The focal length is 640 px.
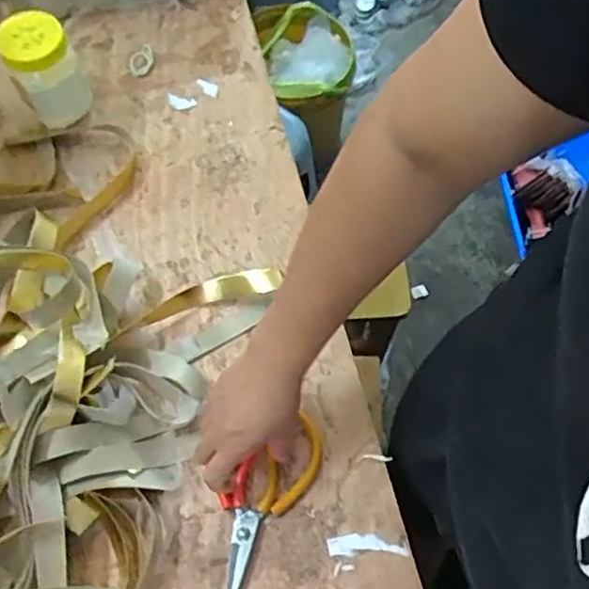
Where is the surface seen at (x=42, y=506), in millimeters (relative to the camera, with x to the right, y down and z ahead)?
(-218, 184, 564)

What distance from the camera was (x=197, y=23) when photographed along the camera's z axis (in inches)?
34.48

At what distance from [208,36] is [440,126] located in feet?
1.859

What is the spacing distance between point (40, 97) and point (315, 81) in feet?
2.416

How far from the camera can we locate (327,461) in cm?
61.7

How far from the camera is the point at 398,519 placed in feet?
1.946

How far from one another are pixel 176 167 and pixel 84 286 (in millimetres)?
183

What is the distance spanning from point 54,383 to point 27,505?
10.7 cm

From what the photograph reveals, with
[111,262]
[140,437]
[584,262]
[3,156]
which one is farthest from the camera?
[3,156]

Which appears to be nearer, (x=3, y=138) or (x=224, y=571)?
(x=224, y=571)

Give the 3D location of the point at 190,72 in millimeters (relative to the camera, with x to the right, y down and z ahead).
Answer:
(-130, -279, 828)

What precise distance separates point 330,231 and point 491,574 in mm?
237

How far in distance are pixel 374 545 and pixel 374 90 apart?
138.6 cm

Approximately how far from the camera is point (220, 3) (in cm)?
89.2

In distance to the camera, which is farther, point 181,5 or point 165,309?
point 181,5

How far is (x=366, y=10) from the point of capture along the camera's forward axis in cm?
186.2

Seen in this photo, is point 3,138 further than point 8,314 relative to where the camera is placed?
Yes

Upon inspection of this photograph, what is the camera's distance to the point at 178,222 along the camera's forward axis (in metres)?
0.733

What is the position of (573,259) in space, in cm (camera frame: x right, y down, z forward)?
(10.0, -1.3, 22.7)

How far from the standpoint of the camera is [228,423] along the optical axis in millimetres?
553

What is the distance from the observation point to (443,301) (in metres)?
1.439

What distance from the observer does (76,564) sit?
576 mm

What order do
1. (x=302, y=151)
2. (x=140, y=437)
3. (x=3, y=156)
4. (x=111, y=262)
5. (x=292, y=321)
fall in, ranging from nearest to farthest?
1. (x=292, y=321)
2. (x=140, y=437)
3. (x=111, y=262)
4. (x=3, y=156)
5. (x=302, y=151)
